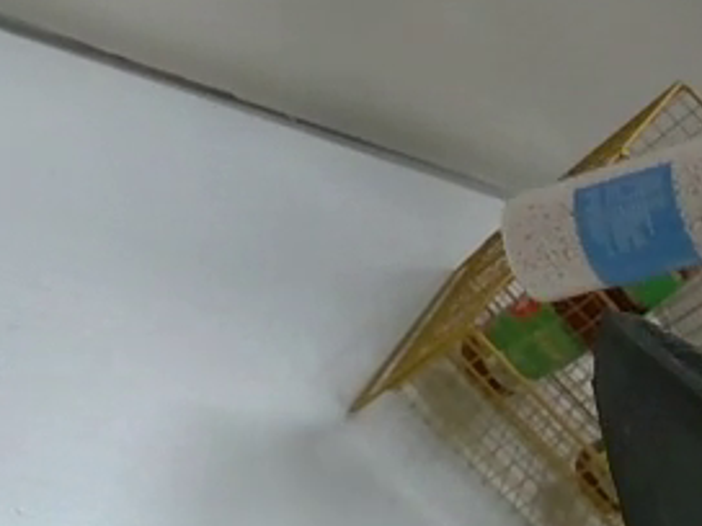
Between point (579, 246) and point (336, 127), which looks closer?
point (579, 246)

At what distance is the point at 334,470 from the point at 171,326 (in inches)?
5.21

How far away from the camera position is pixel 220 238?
674mm

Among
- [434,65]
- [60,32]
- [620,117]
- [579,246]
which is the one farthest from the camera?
[620,117]

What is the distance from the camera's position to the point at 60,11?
0.688 m

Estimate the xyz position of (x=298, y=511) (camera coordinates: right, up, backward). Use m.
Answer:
(-0.031, -0.143, -0.586)

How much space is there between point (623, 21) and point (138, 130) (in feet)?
1.350

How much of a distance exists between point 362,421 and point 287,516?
0.101 meters

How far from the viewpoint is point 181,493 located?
21.41 inches

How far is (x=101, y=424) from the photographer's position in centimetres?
53.6

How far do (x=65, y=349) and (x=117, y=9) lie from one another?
10.64 inches

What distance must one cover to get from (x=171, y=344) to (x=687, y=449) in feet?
1.655

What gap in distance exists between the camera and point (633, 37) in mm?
848

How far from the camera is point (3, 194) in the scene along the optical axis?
0.580 metres

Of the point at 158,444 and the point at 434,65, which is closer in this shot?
the point at 158,444

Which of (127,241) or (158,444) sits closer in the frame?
(158,444)

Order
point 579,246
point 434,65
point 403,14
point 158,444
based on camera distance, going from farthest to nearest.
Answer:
point 434,65 > point 403,14 > point 158,444 > point 579,246

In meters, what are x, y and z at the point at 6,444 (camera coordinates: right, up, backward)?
(-0.170, -0.089, -0.495)

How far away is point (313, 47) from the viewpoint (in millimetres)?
771

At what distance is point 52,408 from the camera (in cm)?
52.3

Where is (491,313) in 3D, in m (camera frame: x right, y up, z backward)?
(0.094, -0.033, -0.685)

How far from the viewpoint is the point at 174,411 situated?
22.48 inches

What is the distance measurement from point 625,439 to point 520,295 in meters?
0.534
